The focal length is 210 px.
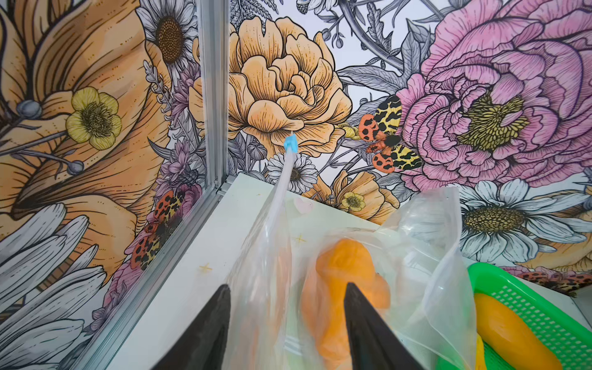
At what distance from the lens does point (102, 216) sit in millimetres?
269

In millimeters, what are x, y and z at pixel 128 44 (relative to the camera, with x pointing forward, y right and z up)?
(230, -179, 140)

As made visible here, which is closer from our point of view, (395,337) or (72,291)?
(395,337)

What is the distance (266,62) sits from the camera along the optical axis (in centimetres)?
37.7

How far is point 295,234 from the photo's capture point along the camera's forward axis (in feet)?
1.540

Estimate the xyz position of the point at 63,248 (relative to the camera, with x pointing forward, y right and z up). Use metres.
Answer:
(0.232, -0.254, -0.073)

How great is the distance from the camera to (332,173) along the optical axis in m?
0.488

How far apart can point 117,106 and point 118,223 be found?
0.158 meters

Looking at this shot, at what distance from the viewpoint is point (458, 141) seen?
378 millimetres

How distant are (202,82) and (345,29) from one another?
10.17 inches

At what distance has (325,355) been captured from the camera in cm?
27.3

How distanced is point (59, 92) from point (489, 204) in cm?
68.4

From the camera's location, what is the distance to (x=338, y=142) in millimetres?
438

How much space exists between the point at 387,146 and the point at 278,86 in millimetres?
242

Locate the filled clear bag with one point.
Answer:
(266,240)

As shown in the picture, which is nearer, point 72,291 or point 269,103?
point 72,291

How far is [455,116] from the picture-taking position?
35.5 cm

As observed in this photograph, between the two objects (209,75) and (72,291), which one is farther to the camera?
(209,75)
